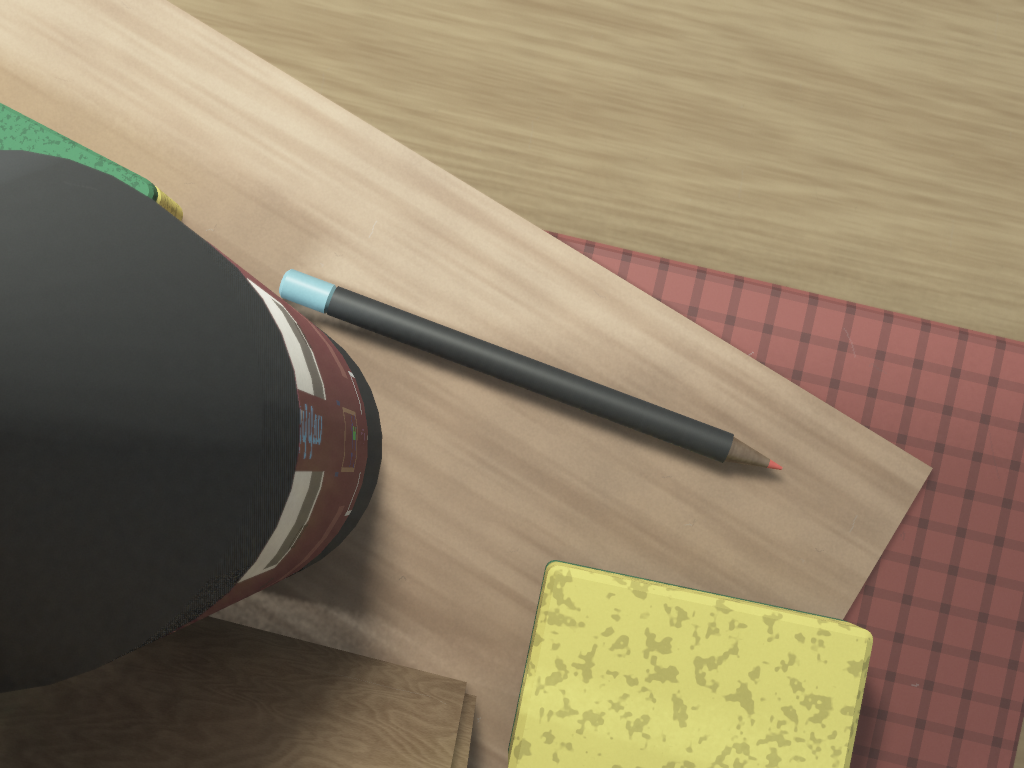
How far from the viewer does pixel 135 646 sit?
0.188 m

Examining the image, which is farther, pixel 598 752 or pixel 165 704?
pixel 598 752

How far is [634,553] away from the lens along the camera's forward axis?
0.374 metres

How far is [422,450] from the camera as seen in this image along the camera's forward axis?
0.376m

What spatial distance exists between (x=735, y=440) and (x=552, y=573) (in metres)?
0.064

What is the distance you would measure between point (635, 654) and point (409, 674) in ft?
0.199

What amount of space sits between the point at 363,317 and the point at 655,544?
0.332 ft

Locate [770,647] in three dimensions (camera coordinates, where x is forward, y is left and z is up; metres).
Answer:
(0.346, -0.066, -0.067)

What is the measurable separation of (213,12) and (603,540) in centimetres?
96.7

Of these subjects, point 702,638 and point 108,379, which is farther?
point 702,638

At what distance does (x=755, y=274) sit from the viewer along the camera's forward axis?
3.948ft

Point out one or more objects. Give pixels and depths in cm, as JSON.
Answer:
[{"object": "pen", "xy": [519, 370], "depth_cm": 36.9}]

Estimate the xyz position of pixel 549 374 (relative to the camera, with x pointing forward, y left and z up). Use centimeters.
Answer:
(36.9, -1.0, 0.3)

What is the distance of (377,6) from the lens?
1.218m

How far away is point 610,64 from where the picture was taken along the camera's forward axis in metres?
1.215

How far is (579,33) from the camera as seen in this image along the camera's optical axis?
1.217 metres

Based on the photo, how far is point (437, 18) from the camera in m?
1.217

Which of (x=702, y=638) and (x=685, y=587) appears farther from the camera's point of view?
(x=685, y=587)
